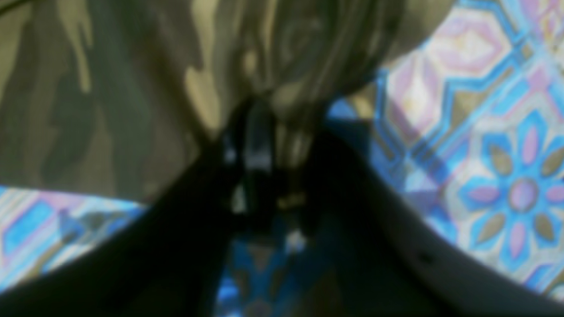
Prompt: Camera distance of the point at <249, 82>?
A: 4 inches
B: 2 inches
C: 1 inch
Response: A

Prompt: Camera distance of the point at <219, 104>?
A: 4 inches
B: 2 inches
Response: A

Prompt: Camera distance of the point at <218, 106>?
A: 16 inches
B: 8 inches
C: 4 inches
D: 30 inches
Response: C

